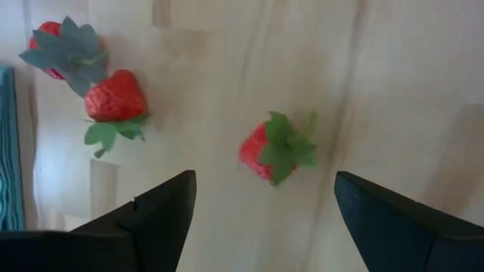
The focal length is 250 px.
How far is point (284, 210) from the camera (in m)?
0.182
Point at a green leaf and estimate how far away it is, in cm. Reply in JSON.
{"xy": [32, 56], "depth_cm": 14.1}
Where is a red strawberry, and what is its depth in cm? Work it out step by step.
Location: (115, 102)
Edge pixels: (86, 109), (139, 88)
Span in pixels = √((139 − 86)² + (109 − 88)²) = 57 px
True span ≈ 3.4 cm
Depth = focal length × true span ÷ span in pixels = 250 × 3.4 ÷ 57 = 14.9 cm
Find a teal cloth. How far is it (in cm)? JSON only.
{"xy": [12, 221], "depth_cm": 21.3}
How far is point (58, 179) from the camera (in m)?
0.208
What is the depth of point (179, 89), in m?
0.177
